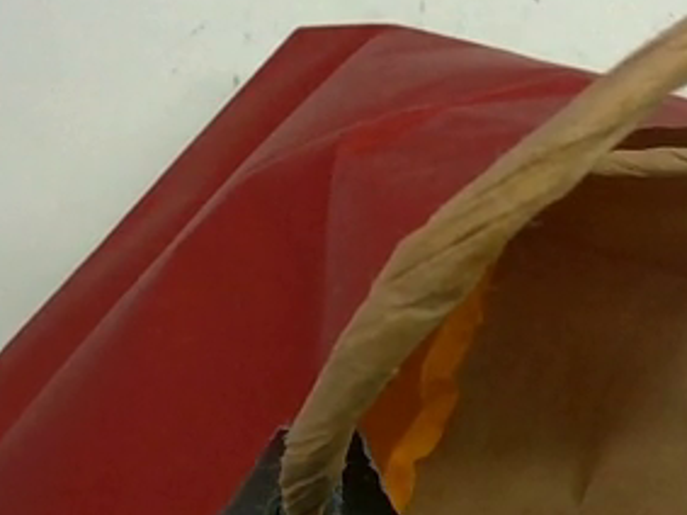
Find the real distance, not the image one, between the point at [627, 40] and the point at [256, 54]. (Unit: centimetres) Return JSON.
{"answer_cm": 20.3}
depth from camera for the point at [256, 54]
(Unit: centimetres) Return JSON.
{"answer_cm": 50.8}
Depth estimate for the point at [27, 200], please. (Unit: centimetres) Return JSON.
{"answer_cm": 47.4}
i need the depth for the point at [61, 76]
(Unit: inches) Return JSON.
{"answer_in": 19.8}
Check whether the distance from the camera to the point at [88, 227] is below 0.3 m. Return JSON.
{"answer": false}
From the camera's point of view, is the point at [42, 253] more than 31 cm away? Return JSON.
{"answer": true}
